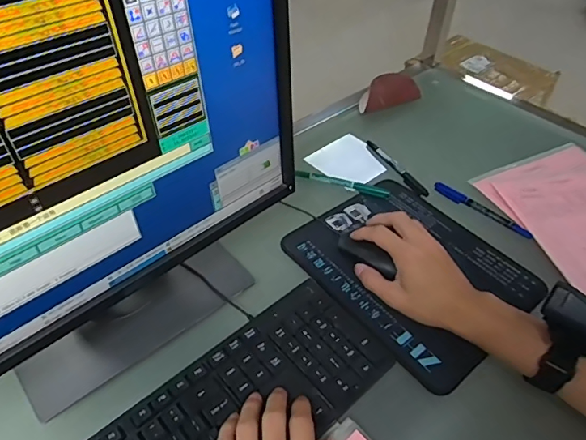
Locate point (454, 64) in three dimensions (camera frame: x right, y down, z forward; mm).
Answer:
(577, -555, 1645)

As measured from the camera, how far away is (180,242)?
0.443 m

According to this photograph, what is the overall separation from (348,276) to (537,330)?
0.653 ft

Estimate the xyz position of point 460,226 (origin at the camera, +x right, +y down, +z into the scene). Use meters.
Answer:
(0.220, 0.008, 0.603)

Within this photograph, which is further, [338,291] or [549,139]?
[549,139]

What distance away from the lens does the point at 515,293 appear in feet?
1.729

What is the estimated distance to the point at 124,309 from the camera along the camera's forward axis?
0.494 metres

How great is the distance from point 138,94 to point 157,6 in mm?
62

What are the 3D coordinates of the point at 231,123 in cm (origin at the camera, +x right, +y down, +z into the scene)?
(-5.6, -8.8, 42.0)

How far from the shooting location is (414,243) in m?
0.486

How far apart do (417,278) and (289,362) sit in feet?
0.515

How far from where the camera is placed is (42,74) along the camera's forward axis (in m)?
0.290

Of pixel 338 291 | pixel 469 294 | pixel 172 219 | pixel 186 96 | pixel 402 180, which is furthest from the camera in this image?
pixel 402 180

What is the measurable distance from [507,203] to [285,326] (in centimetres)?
36.5

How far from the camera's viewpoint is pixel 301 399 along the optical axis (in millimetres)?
396

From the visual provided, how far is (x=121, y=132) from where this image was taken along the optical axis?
0.345 meters

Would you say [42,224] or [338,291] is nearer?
[42,224]

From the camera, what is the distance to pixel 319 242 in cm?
57.5

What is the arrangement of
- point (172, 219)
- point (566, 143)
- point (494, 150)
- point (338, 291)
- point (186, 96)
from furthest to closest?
point (494, 150) > point (566, 143) > point (338, 291) > point (172, 219) > point (186, 96)

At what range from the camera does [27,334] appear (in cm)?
36.9

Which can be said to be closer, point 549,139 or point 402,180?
point 402,180

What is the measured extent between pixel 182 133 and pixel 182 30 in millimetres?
82

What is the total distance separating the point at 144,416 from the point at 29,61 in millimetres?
291
